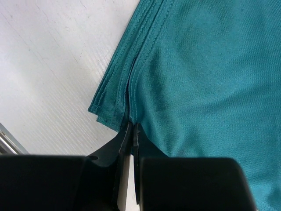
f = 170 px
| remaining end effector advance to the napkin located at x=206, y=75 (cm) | 3.9 |
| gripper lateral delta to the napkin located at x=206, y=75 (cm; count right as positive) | +6.5 |
